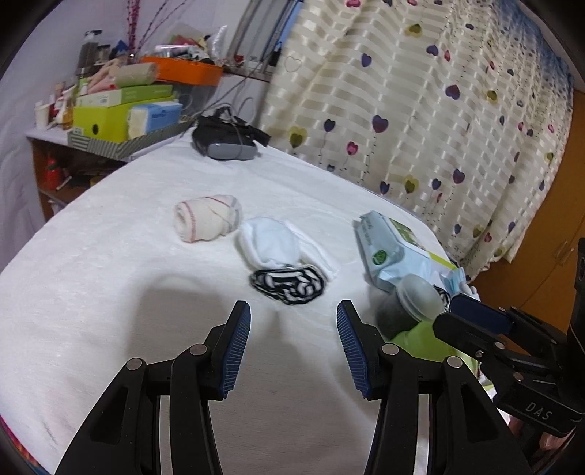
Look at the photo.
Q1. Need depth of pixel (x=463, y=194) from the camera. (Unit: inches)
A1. Close to 30in.

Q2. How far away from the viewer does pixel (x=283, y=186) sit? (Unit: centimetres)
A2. Depth: 42cm.

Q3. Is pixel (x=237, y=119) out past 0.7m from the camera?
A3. no

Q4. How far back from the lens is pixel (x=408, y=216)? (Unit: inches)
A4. 24in or so.

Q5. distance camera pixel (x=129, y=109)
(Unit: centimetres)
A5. It's 33cm away.

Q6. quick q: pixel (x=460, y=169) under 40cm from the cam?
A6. no

